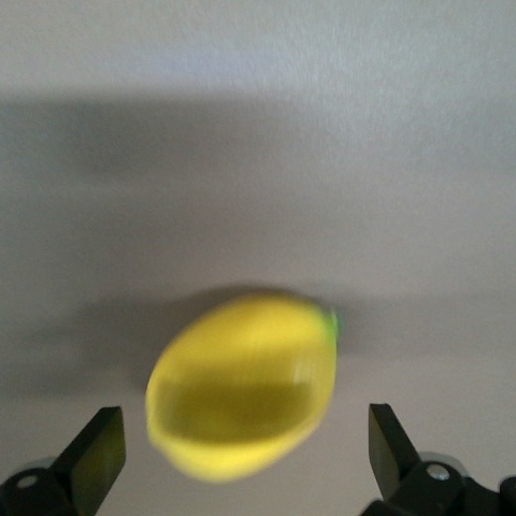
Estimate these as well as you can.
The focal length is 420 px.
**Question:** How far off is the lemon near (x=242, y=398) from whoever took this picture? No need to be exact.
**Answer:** 17 cm

